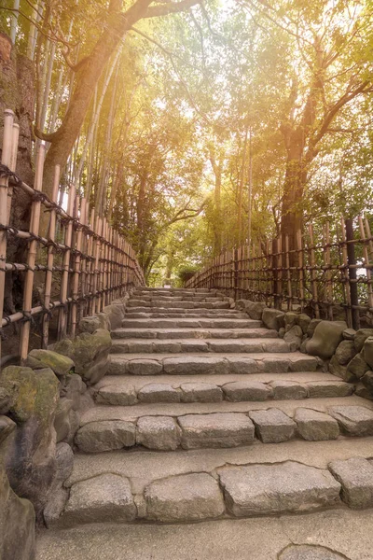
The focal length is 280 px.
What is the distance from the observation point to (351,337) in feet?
10.6

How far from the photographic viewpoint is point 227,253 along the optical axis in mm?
7902

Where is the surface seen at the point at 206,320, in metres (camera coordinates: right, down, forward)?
(0.35, 0.71, 4.93)

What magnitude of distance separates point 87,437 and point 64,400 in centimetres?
33

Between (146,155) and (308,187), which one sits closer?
(308,187)

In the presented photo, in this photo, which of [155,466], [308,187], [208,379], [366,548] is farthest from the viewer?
[308,187]

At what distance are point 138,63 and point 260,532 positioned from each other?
352 inches

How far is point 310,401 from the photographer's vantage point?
2787mm

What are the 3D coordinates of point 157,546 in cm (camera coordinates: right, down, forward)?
(-16, 144, 153)

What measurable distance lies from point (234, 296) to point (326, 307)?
325 cm

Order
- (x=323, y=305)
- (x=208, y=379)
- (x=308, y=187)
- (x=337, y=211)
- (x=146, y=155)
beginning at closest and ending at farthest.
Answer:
(x=208, y=379), (x=323, y=305), (x=337, y=211), (x=308, y=187), (x=146, y=155)

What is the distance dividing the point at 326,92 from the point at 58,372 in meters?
7.96

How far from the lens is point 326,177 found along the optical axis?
24.4 feet

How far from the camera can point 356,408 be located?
2.60 metres

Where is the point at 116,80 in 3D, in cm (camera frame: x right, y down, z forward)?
(-147, -415, 591)

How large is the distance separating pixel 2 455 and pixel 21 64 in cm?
356

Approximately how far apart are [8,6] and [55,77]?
3015mm

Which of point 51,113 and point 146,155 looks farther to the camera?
point 146,155

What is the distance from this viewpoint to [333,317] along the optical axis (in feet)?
13.5

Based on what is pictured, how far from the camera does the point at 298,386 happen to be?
288 cm

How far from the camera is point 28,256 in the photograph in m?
2.01

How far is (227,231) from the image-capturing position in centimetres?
1284

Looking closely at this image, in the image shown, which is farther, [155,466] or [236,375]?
[236,375]
